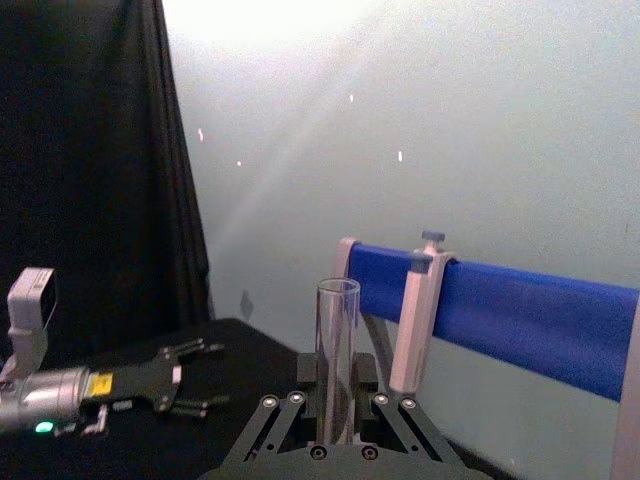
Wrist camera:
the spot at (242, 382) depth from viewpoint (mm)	667
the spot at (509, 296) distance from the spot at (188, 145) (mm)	902
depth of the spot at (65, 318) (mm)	900
